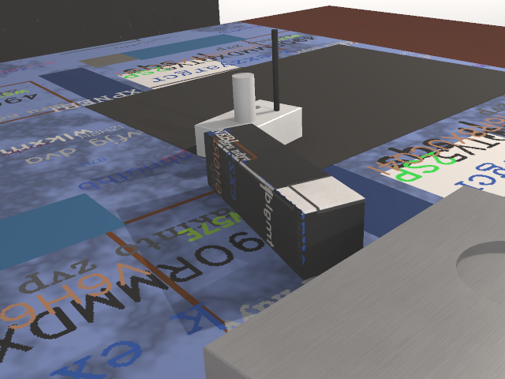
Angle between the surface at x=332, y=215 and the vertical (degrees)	0°
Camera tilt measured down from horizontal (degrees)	25°
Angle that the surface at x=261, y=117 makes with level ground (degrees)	0°
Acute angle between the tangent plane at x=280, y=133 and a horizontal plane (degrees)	90°
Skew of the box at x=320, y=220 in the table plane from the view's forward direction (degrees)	23°
